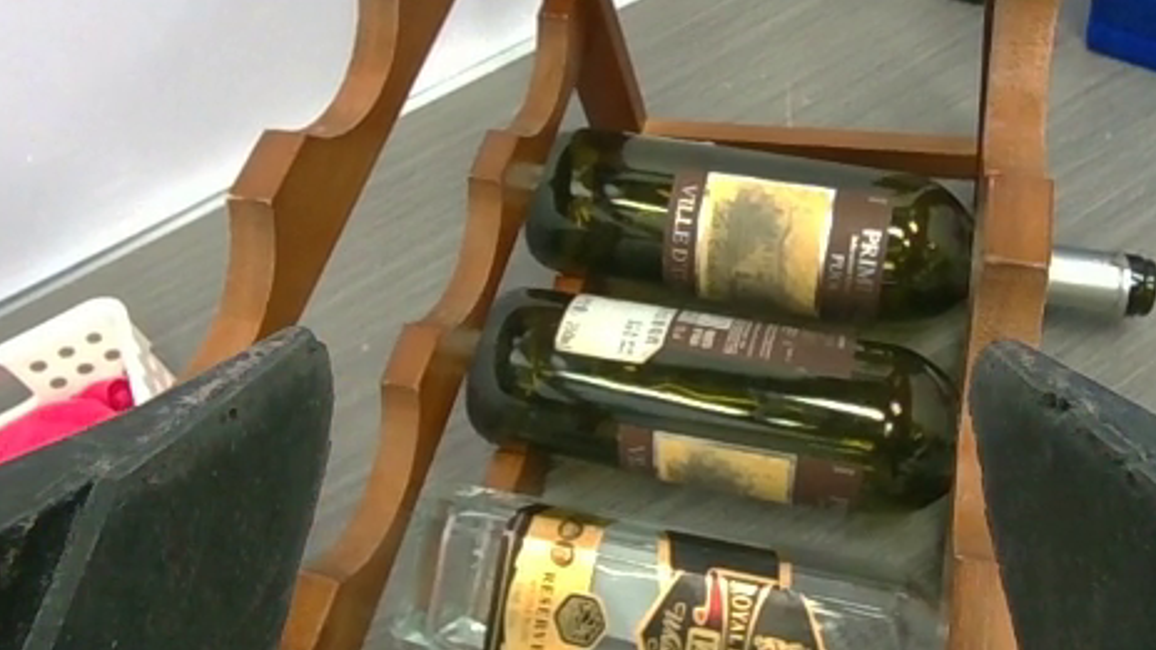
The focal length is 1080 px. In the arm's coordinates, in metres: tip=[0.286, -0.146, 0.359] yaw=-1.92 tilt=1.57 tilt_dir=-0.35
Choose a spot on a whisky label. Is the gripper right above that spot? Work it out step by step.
Whisky label: pixel (733, 643)
Where the gripper would land: below the picture
Offset right in the picture ≈ -0.023 m
Offset up in the picture ≈ 0.051 m
Picture right, in the arm's axes = (cos(yaw), sin(yaw)) = (cos(-1.92), sin(-1.92)) = (-0.342, -0.940)
Picture up, in the arm's axes = (-sin(yaw), cos(yaw)) = (0.940, -0.342)
Move = offset right · picture right + offset up · picture up = -0.023 · (-0.342, -0.940) + 0.051 · (0.940, -0.342) = (0.056, 0.004) m
Target = tip + move = (0.286, -0.146) + (0.056, 0.004) = (0.342, -0.142) m
Length of the move = √(0.056² + 0.004²) = 0.056 m
Lined up (within 0.02 m)? 0.056 ≥ 0.02, so no
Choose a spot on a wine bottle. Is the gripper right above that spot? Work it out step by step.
Wine bottle: pixel (763, 409)
Where the gripper would land: below the picture
Offset right in the picture ≈ -0.006 m
Offset up in the picture ≈ 0.143 m
Picture right, in the arm's axes = (cos(yaw), sin(yaw)) = (cos(-1.92), sin(-1.92)) = (-0.342, -0.940)
Picture up, in the arm's axes = (-sin(yaw), cos(yaw)) = (0.940, -0.342)
Move = offset right · picture right + offset up · picture up = -0.006 · (-0.342, -0.940) + 0.143 · (0.940, -0.342) = (0.136, -0.043) m
Target = tip + move = (0.286, -0.146) + (0.136, -0.043) = (0.422, -0.189) m
Length of the move = √(0.136² + (-0.043)²) = 0.143 m
Lined up (within 0.02 m)? 0.143 ≥ 0.02, so no
